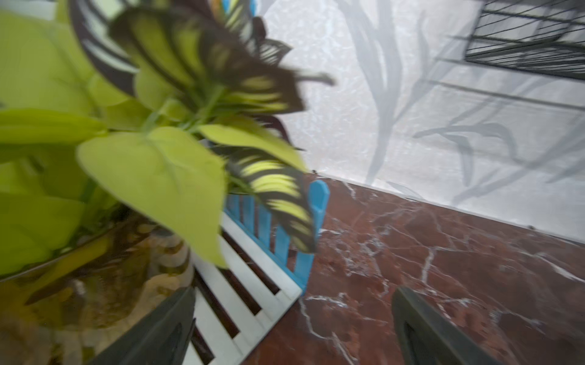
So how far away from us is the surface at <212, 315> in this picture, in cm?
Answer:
Roughly 23.4 centimetres.
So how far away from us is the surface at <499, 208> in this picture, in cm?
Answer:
Roughly 47.9 centimetres.
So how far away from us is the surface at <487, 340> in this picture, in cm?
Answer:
Roughly 26.0 centimetres.
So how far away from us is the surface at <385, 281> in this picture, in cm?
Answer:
Roughly 30.9 centimetres.
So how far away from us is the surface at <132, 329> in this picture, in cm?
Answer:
Roughly 7.1 centimetres.
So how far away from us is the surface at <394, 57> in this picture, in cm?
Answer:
Roughly 39.9 centimetres.
